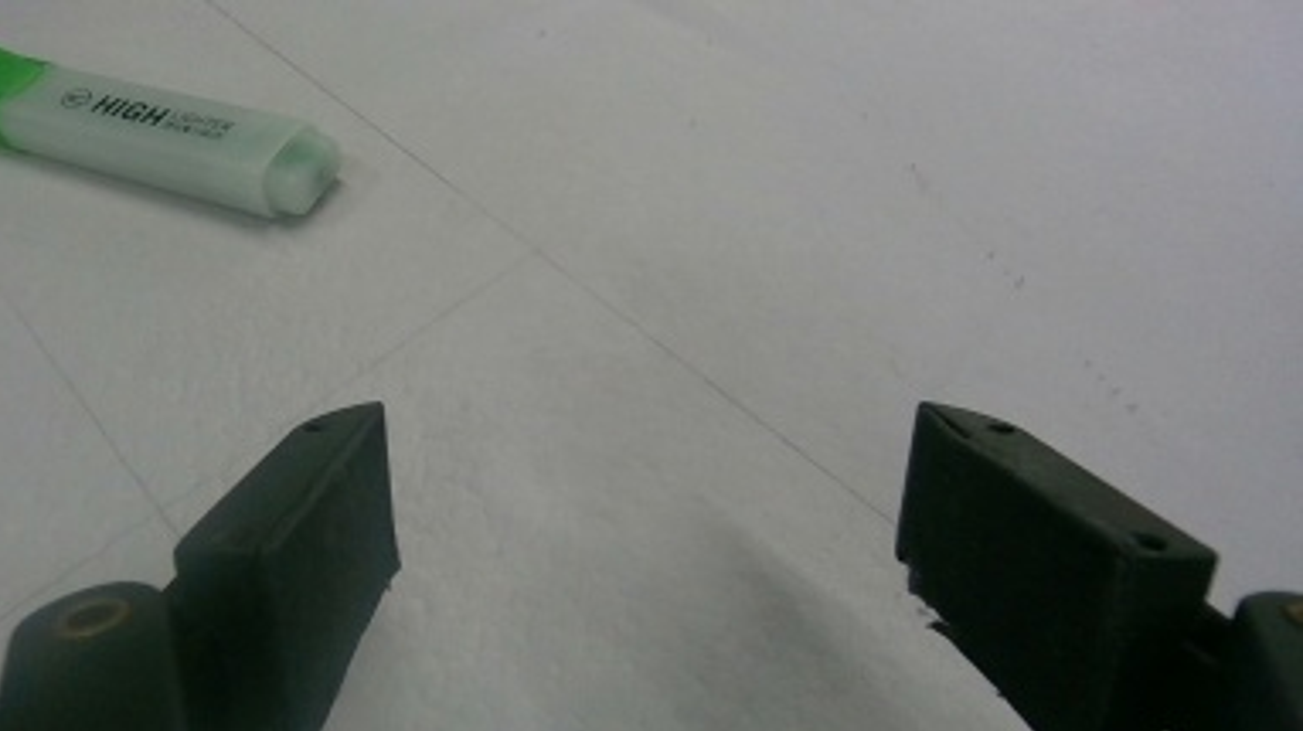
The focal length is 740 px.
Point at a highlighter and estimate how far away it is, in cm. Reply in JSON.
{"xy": [250, 161], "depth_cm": 16.2}
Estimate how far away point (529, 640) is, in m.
0.121
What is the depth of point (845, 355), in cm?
15.4
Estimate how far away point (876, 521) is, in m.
0.134
